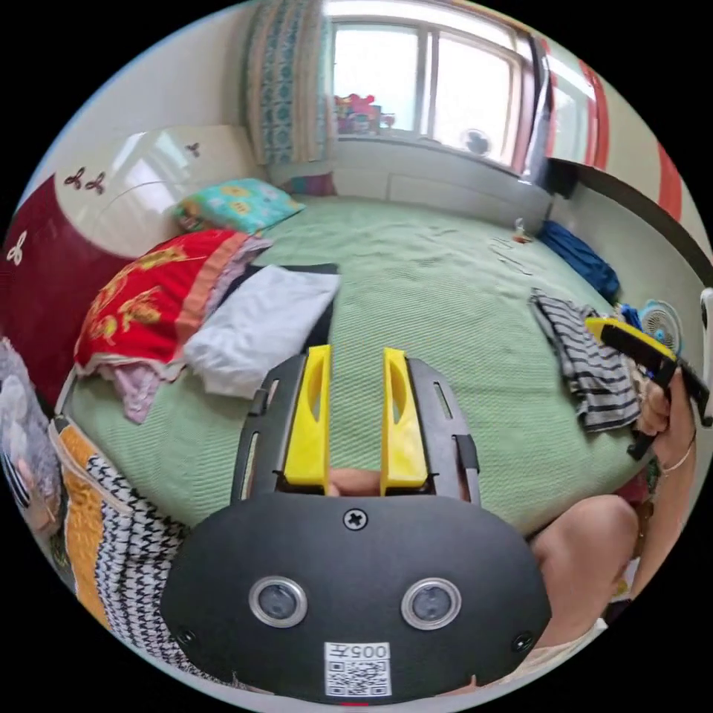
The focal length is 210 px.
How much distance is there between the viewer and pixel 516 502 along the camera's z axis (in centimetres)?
24.2

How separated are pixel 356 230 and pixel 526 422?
3.194ft

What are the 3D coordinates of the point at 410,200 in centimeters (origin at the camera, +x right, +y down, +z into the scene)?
(44.8, -136.8, 142.8)

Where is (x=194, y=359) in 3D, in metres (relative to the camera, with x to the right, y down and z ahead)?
(-0.312, -0.005, 0.324)

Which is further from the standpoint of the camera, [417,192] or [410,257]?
[417,192]

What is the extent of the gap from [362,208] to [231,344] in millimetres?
1303

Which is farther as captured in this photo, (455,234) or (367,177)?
(367,177)

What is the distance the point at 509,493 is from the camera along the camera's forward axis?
0.253 m

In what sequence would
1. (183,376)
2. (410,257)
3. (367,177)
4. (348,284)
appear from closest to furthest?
(183,376)
(348,284)
(410,257)
(367,177)

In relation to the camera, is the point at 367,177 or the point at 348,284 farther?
the point at 367,177

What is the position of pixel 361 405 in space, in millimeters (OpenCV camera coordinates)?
(6, 75, 350)

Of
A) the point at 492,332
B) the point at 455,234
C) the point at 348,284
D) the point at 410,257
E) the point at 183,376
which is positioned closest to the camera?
the point at 183,376

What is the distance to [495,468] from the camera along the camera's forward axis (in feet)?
0.914

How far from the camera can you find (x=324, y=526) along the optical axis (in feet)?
0.147

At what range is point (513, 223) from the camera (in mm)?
1365

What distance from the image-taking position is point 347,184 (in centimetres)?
135.6

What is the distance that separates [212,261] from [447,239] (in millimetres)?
1056

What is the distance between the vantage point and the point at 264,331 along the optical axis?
36.6 centimetres

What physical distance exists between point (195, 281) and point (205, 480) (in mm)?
527

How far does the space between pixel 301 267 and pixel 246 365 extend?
400 mm

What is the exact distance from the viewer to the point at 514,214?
4.303 ft

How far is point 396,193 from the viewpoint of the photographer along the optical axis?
4.573ft

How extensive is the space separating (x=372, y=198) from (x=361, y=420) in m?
1.795
